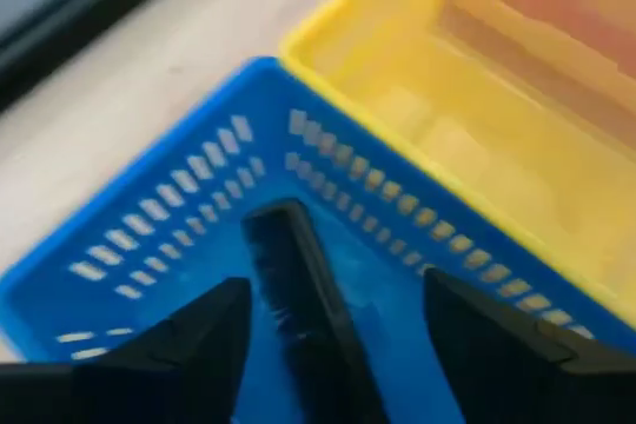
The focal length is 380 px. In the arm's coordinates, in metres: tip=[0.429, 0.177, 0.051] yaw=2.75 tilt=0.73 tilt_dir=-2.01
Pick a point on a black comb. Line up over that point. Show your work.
Black comb: at (297, 299)
Where the gripper would land: (323, 302)
Error right in the image ≈ -0.010 m
Error up in the image ≈ 0.001 m
Image right, in the arm's axes = (cos(yaw), sin(yaw)) = (cos(2.75), sin(2.75)) = (-0.924, 0.382)
Image up, in the arm's axes = (-sin(yaw), cos(yaw)) = (-0.382, -0.924)
Move = error right × image right + error up × image up = -0.010 × (-0.924, 0.382) + 0.001 × (-0.382, -0.924) = (0.009, -0.005) m
Target = tip + move = (0.429, 0.177) + (0.009, -0.005) = (0.438, 0.172) m
Length of the move = √(0.009² + (-0.005)²) = 0.010 m
Lined up before the move (within 0.02 m)? 0.010 < 0.02, so yes
